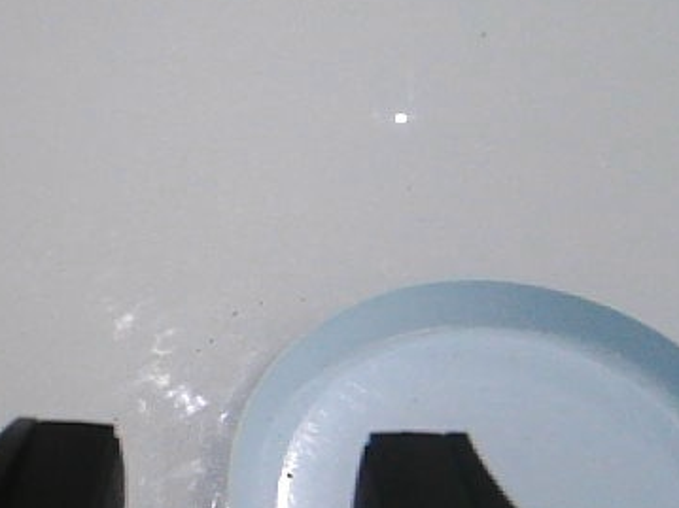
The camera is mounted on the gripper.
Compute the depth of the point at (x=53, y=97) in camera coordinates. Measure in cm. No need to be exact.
approx. 51 cm
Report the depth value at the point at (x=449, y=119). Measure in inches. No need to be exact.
approx. 19 in
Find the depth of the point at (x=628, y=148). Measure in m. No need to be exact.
approx. 0.47 m
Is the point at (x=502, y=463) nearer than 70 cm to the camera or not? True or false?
true
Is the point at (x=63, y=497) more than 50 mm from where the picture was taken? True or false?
true
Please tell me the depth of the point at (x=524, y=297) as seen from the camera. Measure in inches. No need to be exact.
approx. 15 in
